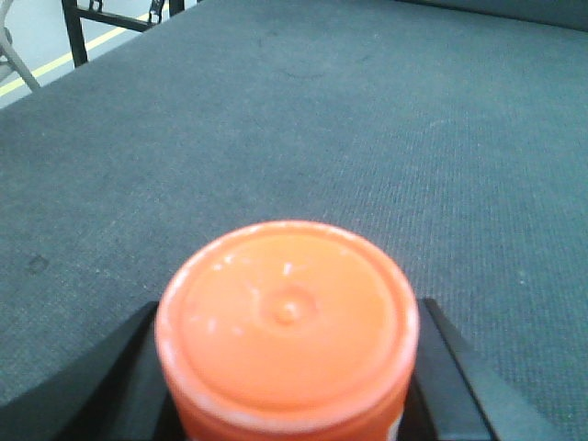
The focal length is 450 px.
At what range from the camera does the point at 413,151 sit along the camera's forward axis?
0.28m

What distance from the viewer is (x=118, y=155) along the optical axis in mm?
245

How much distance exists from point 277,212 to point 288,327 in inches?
5.69

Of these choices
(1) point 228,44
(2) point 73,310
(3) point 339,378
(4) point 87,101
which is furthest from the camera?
(1) point 228,44

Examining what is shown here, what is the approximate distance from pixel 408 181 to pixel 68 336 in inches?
7.15

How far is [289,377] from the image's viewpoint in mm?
71

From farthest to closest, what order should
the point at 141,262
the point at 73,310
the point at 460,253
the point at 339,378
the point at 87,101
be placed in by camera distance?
1. the point at 87,101
2. the point at 460,253
3. the point at 141,262
4. the point at 73,310
5. the point at 339,378

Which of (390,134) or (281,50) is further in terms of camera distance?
(281,50)

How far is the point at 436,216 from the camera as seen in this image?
0.23m

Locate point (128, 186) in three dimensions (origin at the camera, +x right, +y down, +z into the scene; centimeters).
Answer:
(-7.8, -0.6, 22.6)

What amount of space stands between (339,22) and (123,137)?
276 mm

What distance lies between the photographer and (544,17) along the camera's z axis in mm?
514

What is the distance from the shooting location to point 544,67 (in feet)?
1.34

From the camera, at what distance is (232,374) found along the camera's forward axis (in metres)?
0.07

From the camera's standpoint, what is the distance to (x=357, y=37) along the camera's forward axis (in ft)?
1.39

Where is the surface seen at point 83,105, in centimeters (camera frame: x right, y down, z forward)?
(-12.4, -5.8, 28.2)

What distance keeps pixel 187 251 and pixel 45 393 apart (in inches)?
4.93

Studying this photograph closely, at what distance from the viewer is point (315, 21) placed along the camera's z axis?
0.44m

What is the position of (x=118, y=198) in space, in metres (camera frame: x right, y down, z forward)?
(-0.079, 0.000, 0.218)

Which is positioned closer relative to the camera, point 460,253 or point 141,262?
point 141,262

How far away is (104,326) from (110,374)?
9.3cm
